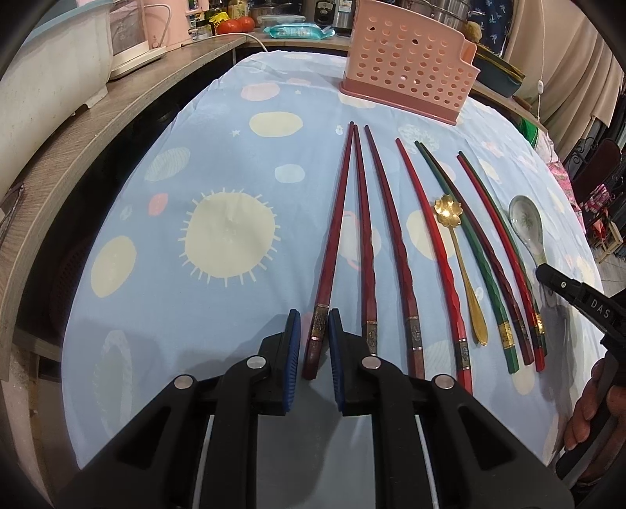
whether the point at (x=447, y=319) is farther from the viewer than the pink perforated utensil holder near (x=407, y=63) No
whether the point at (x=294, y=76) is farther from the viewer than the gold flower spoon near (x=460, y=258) Yes
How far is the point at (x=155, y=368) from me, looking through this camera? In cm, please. Roughly 10.0 cm
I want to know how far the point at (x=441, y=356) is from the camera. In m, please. Roughly 0.119 m
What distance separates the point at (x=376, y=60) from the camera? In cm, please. Roughly 22.4 cm
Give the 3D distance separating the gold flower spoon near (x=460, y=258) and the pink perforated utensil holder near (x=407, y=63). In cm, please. Roughly 25.4 cm
